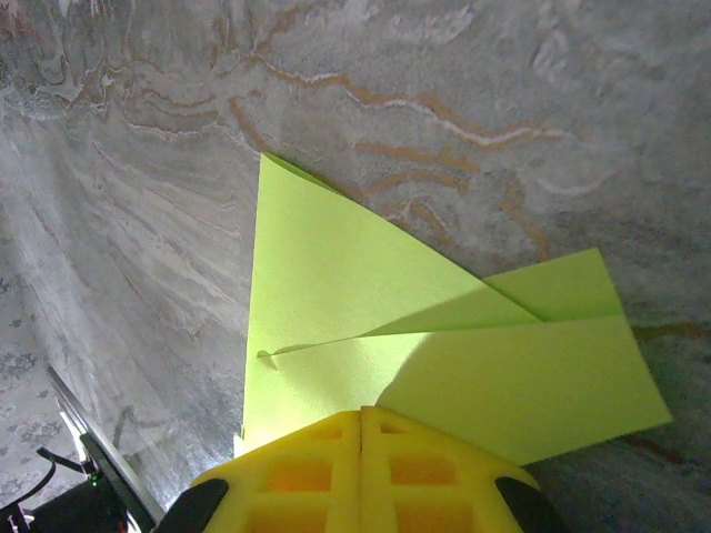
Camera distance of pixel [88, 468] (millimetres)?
Approximately 460 mm.
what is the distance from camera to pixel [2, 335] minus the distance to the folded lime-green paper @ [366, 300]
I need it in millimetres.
507 mm, approximately.
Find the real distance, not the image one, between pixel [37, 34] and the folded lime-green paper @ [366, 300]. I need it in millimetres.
Best guess: 200 mm.
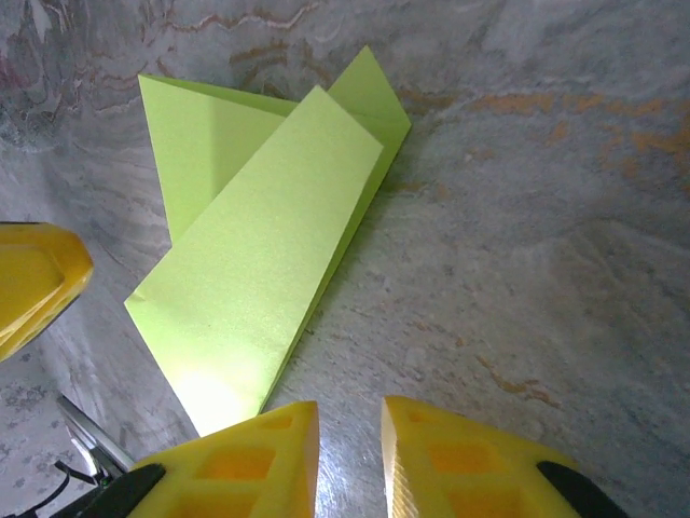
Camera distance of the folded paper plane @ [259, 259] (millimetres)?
Approximately 93 mm.
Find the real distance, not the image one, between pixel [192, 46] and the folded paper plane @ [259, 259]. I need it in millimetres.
Best guess: 68 mm.
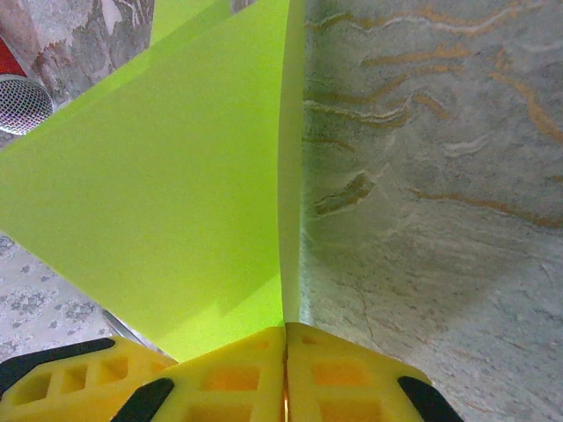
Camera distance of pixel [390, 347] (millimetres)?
Approximately 107 mm.
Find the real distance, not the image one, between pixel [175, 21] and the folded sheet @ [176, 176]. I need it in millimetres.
Best guess: 60 mm.
